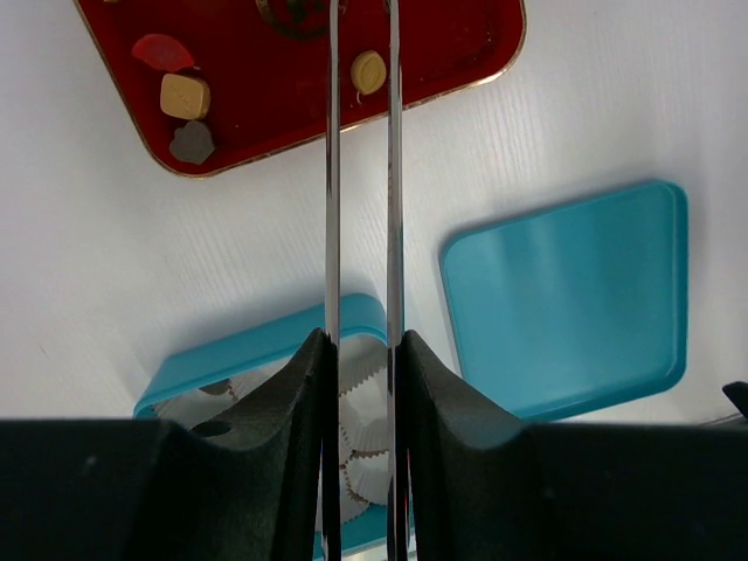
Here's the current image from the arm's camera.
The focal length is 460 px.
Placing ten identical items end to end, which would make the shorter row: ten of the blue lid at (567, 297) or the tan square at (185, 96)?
the tan square

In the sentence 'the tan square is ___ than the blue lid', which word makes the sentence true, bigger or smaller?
smaller

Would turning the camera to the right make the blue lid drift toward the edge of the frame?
no

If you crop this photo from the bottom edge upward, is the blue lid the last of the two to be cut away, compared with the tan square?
no

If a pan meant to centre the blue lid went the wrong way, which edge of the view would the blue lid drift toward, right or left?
right

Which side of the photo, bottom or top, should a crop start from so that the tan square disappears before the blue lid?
top

